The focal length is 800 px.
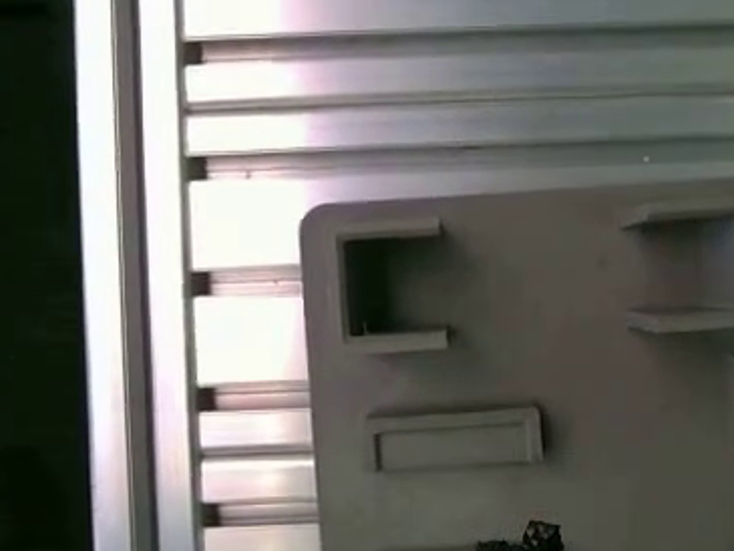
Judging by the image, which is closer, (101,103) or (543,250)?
(543,250)

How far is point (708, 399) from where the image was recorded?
25.8 cm

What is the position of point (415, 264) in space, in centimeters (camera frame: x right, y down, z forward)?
(1.7, -0.4, 26.8)

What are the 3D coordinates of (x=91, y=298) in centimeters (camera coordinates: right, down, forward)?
(-9.3, 0.8, 28.6)

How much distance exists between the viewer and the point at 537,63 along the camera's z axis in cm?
27.0

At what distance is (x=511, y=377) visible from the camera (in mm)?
264

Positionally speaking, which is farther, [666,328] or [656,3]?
[656,3]

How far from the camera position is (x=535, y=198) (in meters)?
0.26

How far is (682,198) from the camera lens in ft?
0.85

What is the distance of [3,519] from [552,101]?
1.13m

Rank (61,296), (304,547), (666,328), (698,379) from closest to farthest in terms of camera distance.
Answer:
1. (666,328)
2. (698,379)
3. (304,547)
4. (61,296)

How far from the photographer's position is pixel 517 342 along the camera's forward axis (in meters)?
0.26

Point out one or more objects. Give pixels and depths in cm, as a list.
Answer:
- grey holder plate (626, 433): 26.1 cm

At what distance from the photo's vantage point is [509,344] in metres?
0.27

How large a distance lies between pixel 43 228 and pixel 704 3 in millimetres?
1056

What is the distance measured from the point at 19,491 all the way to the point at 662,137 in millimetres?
1123

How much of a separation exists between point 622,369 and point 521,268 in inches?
1.88

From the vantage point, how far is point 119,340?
11.19 inches
